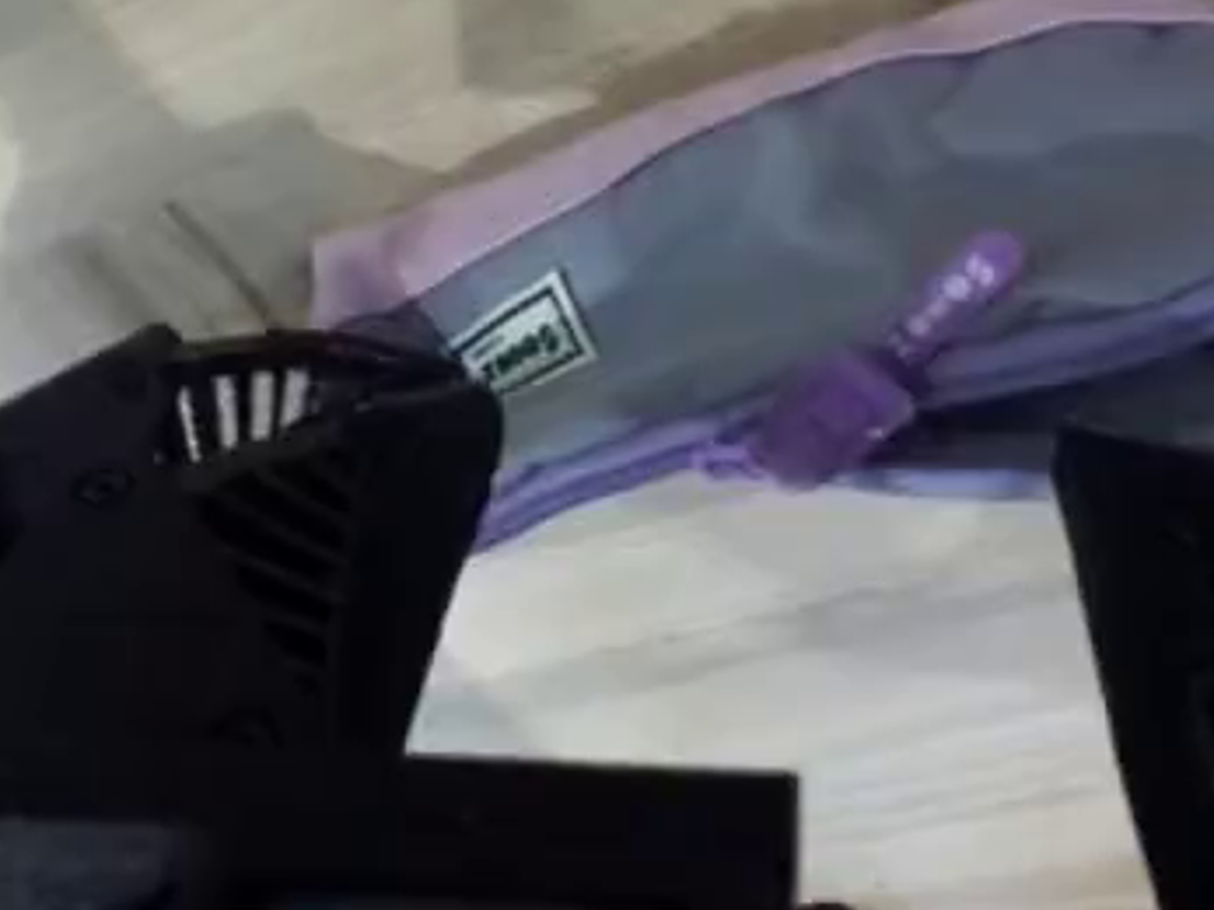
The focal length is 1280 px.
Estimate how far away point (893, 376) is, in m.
0.215
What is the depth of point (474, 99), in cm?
29.1
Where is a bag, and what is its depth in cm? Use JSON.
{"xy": [1023, 162], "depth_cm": 22.3}
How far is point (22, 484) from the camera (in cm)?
22.2
